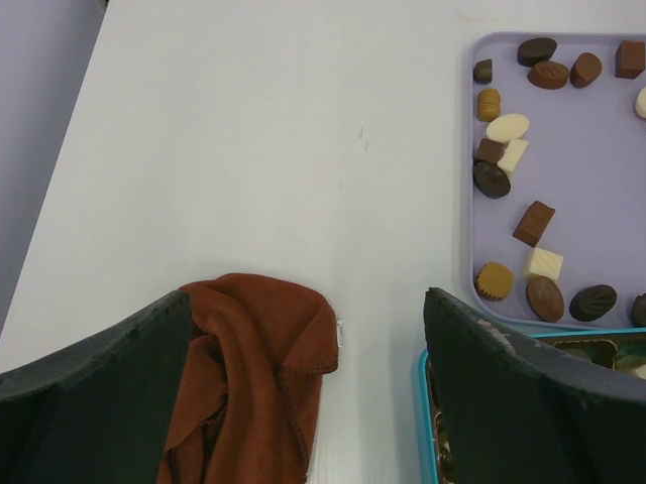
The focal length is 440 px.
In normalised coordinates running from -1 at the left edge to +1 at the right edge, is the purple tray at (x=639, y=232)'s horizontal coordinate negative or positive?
Positive.

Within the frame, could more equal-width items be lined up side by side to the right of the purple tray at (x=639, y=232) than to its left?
No.

